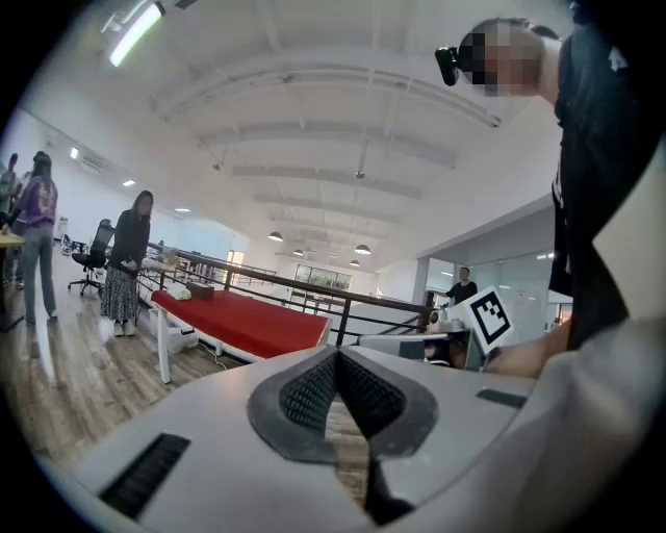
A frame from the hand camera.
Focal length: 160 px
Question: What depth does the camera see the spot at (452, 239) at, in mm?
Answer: 2303 mm

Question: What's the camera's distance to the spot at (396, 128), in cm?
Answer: 202.1 cm

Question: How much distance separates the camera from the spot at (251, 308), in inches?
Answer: 45.9 in

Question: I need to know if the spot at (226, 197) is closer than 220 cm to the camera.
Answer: Nope

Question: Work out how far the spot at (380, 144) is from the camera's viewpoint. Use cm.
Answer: 244.1 cm

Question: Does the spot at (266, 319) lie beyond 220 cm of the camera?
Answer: Nope

